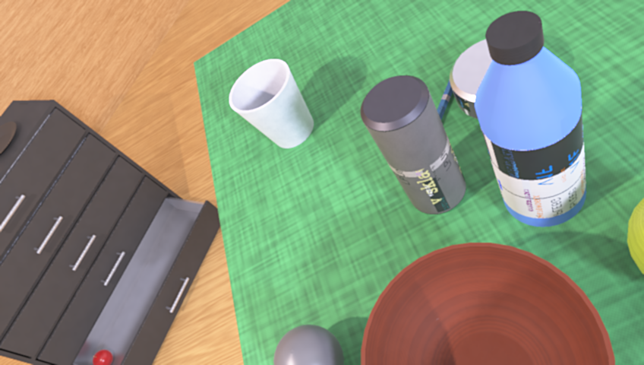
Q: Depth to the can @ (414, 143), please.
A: 351mm
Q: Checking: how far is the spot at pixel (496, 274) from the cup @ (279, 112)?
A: 280mm
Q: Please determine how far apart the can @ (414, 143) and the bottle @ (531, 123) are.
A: 86mm
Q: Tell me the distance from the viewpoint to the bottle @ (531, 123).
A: 289mm
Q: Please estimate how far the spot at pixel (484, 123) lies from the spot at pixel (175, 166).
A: 2098mm
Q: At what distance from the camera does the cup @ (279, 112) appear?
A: 515mm
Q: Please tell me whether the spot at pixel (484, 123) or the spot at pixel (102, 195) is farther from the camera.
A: the spot at pixel (102, 195)
